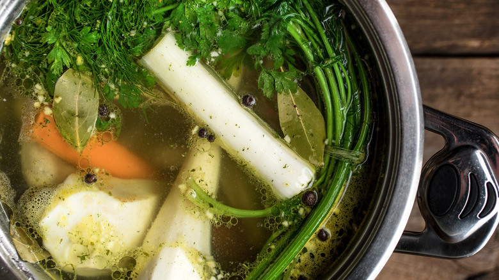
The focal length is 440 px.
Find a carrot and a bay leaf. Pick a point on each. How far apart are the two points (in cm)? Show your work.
Carrot: pixel (91, 151), depth: about 23.1 cm
Bay leaf: pixel (75, 108), depth: about 22.3 cm
Difference across the image: about 2.3 cm
Depth difference = 23.1 - 22.3 = 0.8 cm
Total distance = sqrt(difference across the image^2 + depth difference^2) = sqrt(2.3^2 + 0.8^2) = 2.4 cm
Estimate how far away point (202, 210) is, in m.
0.227
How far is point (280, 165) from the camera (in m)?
0.220
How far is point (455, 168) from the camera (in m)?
0.192
